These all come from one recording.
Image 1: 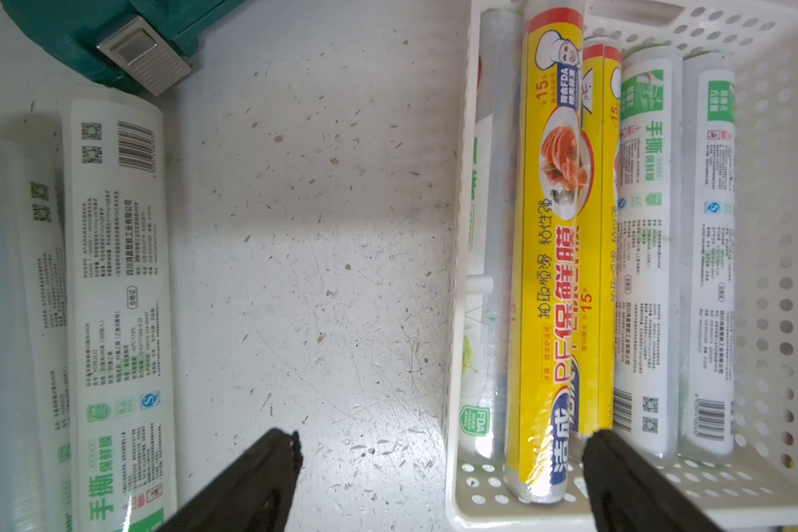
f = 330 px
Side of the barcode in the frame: left.
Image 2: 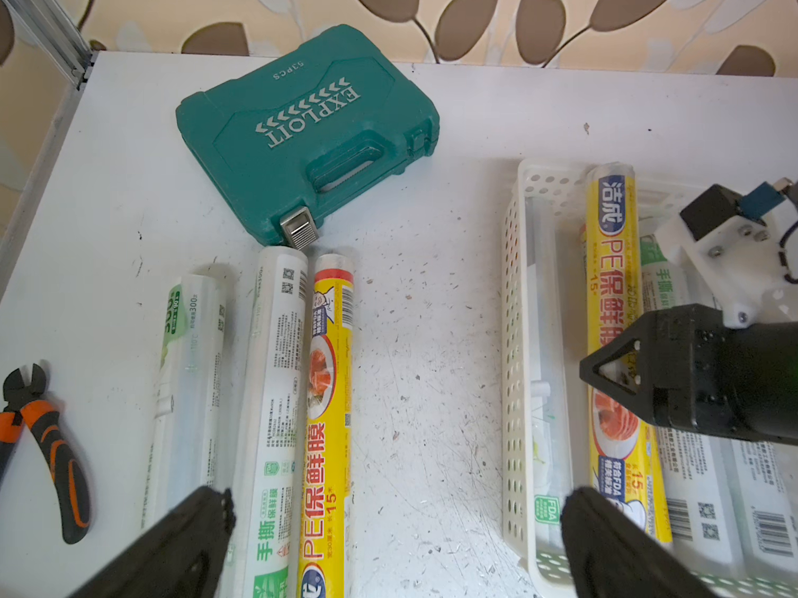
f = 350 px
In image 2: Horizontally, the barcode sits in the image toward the right.
